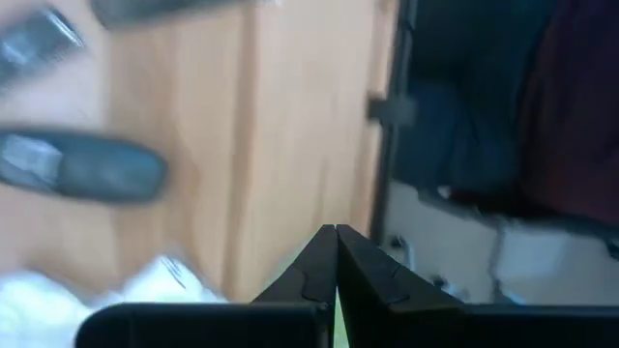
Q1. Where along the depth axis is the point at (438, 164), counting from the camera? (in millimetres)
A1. Roughly 550 mm

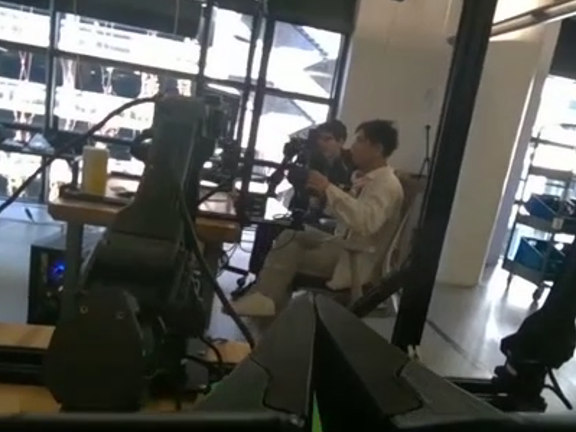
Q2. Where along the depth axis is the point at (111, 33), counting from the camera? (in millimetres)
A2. Roughly 4057 mm

